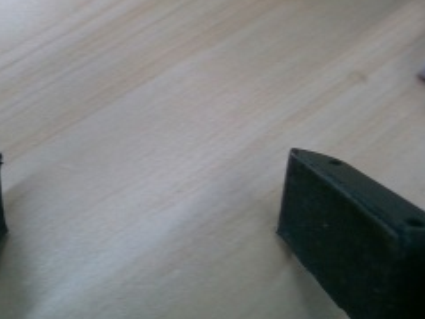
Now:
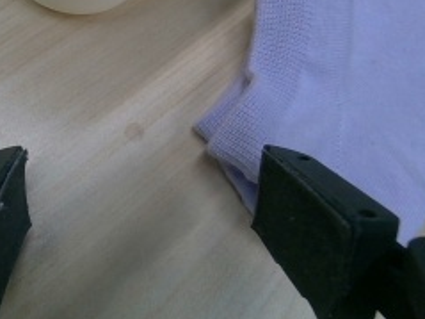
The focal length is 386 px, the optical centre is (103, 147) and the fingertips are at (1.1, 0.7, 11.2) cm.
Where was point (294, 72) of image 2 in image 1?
out of view
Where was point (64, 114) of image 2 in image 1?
[288, 62]
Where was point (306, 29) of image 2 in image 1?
out of view
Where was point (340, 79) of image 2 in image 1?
out of view
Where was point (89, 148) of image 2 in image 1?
[316, 89]
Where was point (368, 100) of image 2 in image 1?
out of view
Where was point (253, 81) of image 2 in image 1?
out of view
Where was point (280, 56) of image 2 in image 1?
out of view
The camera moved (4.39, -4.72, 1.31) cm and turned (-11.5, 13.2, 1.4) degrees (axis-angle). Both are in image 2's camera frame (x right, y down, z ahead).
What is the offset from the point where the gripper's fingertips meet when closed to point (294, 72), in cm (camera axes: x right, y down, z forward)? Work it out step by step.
Same point in image 1: out of view, so can't triangulate
Estimated depth ≈ 13.6 cm
Right of the camera = (x - centre x) · depth / focal length = (294 - 103) · 13.6 / 386 = 6.7 cm
Down from the camera = (y - centre y) · depth / focal length = (72 - 147) · 13.6 / 386 = -2.6 cm
From the fingertips = (right, down, depth) - fingertips = (6.7, -2.6, 13.6) - (1.1, 0.7, 11.2) = (5.6, -3.3, 2.4) cm
Between the fingers? no
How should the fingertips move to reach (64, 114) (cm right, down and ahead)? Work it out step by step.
Same point in image 1: (288, 62)
Lens distortion: small
Corrected for the turn = (288, 62) rotated by (11.5, -13.2, -1.4) degrees = (193, -17)
Shift in y = -17 - 114 = -131 px
Pixels from centre = -17 - 147 = -164 px
Depth = (focal length · move down - pixels from centre · move ahead) / shift = (386 · (-4.72) - (-164) · 1.31) / (-131) = (-1821.92 - (-214.84)) / (-131) = -1607.08 / (-131) = 12.3 cm
Right of the camera = (x - centre x) · depth / focal length = (64 - 103) · 12.3 / 386 = -1.2 cm
Down from the camera = (y - centre y) · depth / focal length = (114 - 147) · 12.3 / 386 = -1.1 cm
From the fingertips = (right, down, depth) - fingertips = (-1.2, -1.1, 12.3) - (1.1, 0.7, 11.2) = (-2.3, -1.8, 1.1) cm
Between the fingers? maybe
